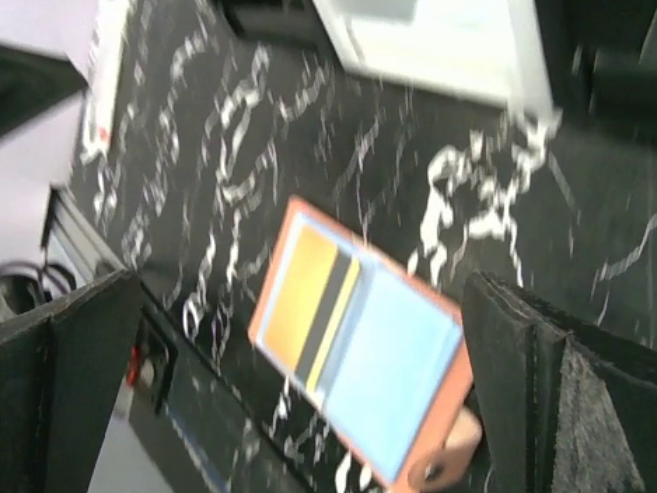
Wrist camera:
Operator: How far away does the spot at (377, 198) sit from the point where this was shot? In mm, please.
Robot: 304 millimeters.
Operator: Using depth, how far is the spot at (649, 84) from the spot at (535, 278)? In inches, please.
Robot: 3.8 inches.
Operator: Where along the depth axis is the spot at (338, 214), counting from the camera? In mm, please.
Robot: 328 millimeters.
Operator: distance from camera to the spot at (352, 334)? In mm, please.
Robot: 305 millimeters.
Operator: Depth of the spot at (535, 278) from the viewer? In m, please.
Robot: 0.234 meters.
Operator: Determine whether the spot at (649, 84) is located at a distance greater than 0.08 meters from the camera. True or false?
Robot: True.
